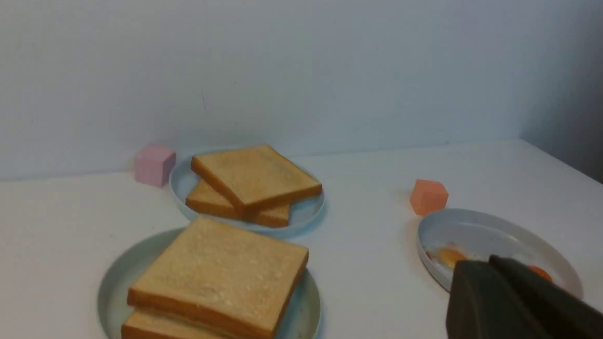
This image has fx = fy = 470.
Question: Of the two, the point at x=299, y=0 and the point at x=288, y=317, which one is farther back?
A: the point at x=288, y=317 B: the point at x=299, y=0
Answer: B

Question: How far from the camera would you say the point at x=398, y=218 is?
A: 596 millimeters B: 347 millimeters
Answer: A

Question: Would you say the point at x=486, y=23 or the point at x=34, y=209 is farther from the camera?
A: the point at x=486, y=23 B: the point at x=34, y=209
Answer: A

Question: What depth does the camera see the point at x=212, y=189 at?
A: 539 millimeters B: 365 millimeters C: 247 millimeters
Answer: A

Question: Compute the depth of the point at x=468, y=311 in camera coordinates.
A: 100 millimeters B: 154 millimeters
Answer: A

